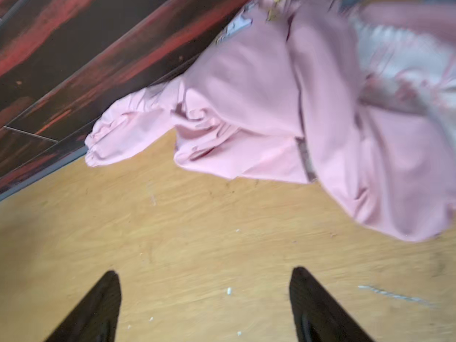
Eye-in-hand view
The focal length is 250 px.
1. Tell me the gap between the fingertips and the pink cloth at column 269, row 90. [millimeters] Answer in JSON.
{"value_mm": 223}
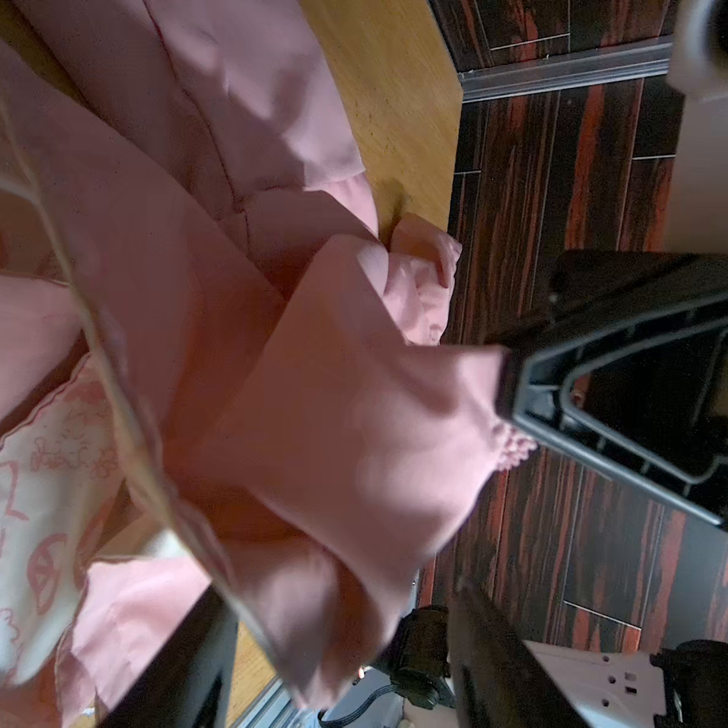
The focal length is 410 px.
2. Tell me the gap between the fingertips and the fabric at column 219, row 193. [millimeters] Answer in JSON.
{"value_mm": 196}
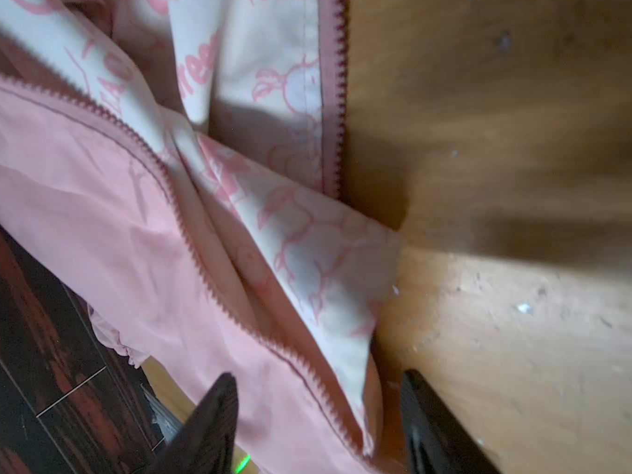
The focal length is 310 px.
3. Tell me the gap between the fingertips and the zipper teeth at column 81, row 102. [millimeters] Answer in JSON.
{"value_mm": 149}
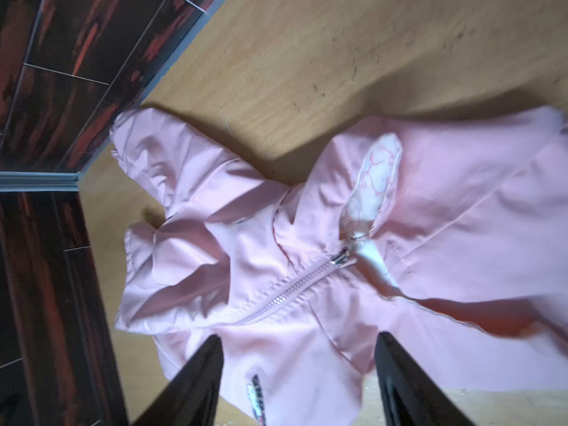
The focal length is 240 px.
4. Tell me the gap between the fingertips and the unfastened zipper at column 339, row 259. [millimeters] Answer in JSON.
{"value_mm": 130}
